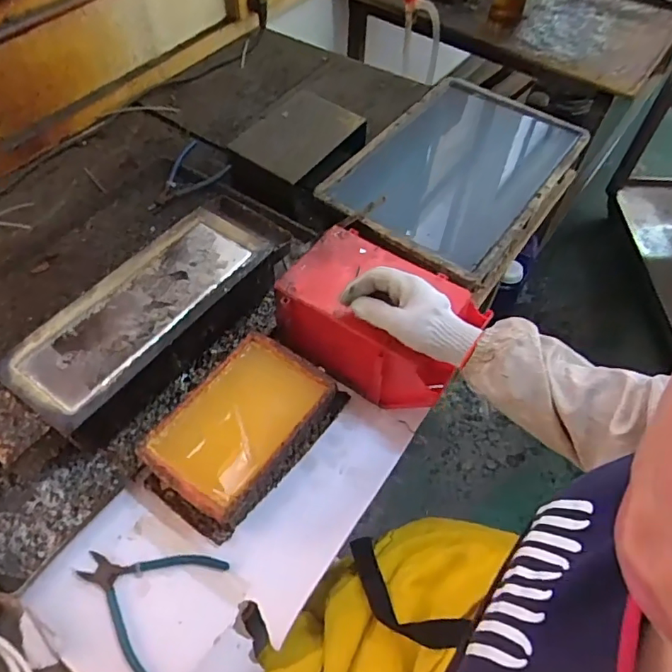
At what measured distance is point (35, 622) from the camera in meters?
0.50

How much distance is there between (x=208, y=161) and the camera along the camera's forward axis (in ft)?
3.23

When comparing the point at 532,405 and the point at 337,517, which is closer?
the point at 532,405

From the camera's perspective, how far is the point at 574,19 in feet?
4.13

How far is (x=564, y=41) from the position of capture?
3.975 ft

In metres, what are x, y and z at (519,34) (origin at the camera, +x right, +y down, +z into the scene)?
(0.425, -0.698, 1.205)

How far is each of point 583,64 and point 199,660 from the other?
1.32 metres

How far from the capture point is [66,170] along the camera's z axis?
0.94 meters

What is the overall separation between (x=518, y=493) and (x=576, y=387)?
3.278 ft

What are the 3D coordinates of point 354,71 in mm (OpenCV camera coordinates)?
(40, -559, 1099)

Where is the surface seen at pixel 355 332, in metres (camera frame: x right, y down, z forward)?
(0.022, -0.004, 0.598)

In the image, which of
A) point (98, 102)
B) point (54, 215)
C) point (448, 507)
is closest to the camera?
point (54, 215)

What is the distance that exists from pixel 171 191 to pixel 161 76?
354 mm

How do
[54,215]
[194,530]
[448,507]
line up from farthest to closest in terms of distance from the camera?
1. [448,507]
2. [54,215]
3. [194,530]

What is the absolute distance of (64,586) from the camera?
20.92 inches

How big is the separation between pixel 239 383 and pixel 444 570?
11.89 inches

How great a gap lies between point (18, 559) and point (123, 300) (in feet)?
1.00

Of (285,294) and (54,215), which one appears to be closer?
(285,294)

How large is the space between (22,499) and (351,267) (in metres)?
0.46

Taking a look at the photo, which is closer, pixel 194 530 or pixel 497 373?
pixel 497 373

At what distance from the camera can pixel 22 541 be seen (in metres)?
0.56

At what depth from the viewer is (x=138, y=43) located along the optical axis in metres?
1.04

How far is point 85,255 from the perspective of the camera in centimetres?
79.5
